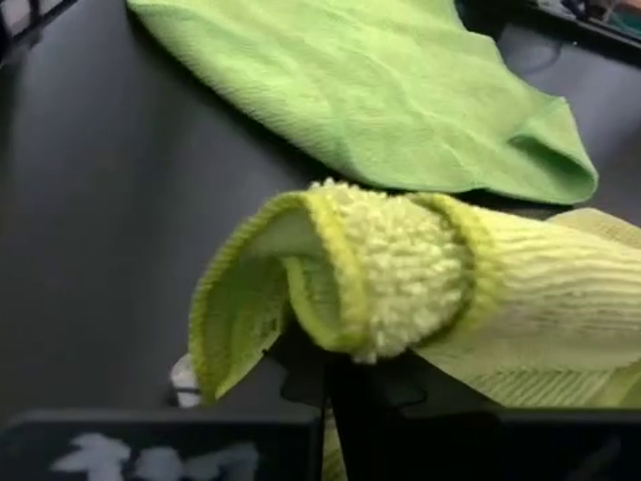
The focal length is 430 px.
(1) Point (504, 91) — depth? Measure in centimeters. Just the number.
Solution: 31.5
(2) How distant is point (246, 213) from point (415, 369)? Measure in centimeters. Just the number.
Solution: 10.1
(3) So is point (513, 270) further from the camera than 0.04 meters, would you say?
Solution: yes
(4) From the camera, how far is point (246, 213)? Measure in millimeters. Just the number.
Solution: 156
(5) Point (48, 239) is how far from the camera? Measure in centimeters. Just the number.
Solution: 11.9
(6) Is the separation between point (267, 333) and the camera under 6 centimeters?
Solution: no
